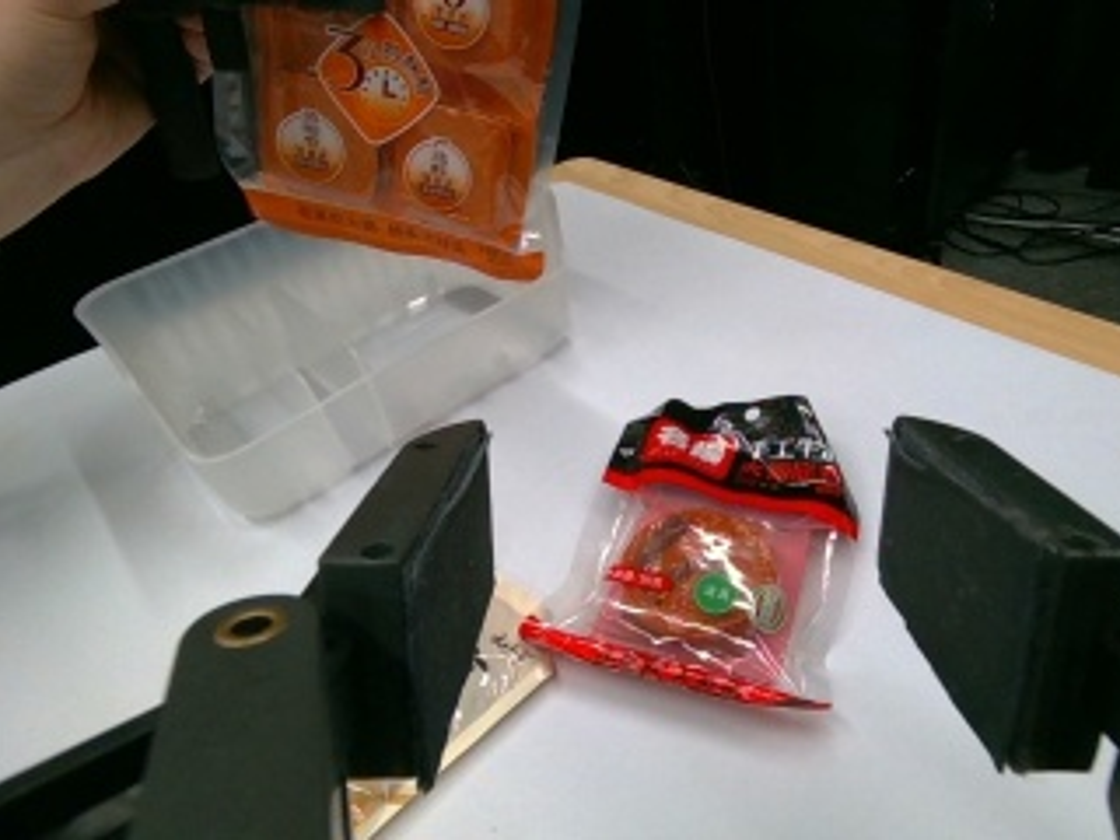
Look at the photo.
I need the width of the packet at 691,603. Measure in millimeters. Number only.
110

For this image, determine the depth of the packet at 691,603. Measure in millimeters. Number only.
284

